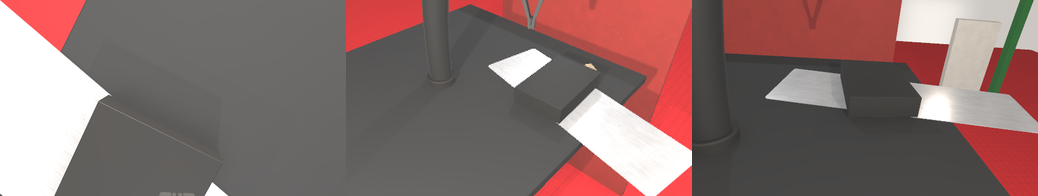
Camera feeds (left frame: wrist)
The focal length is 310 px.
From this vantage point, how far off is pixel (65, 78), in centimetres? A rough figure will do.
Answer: about 39 centimetres
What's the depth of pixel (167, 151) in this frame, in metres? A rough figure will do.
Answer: about 0.35 metres
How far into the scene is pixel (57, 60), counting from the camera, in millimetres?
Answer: about 391 millimetres
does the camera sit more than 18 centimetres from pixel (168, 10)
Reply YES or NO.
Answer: YES
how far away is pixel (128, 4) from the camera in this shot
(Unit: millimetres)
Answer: about 379 millimetres
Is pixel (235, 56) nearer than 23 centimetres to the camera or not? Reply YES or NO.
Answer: NO
